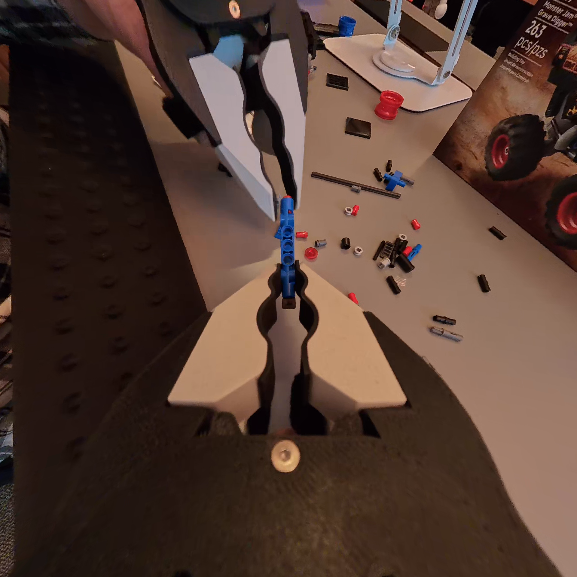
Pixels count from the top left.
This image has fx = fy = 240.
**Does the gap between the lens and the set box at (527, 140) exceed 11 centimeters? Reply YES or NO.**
YES.

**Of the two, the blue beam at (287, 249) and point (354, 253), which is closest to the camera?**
The blue beam at (287, 249).

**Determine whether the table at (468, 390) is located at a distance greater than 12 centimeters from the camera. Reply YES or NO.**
YES.

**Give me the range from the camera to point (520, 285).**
Around 22.0 centimeters.

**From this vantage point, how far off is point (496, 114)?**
Around 23.6 centimeters.

